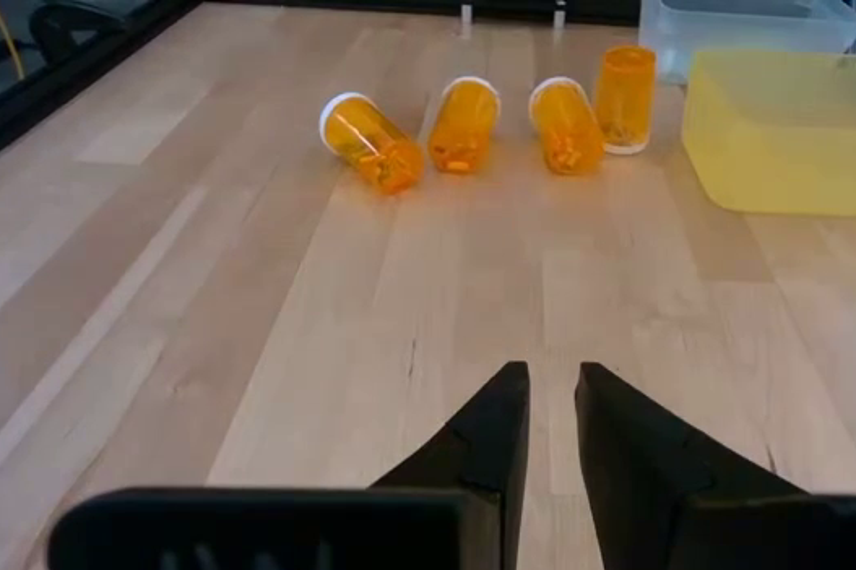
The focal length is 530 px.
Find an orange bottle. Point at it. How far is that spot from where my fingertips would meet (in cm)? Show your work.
Where the fingertips would meet: at (555, 389), depth: about 11.0 cm
Orange bottle: at (363, 137), depth: about 34.8 cm
Forward = object depth - fingertip depth = 34.8 - 11.0 = 23.8 cm
Right of the fingertips: about -10.6 cm
Down from the fingertips: about -12.6 cm
Straight-line distance = sqrt(forward^2 + right^2 + down^2) = sqrt(23.8^2 + (-10.6)^2 + (-12.6)^2) = 28.9 cm
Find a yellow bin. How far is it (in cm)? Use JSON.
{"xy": [829, 135], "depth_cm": 31.7}
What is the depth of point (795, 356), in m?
0.276
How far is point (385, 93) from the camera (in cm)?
46.9
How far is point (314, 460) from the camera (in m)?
0.220
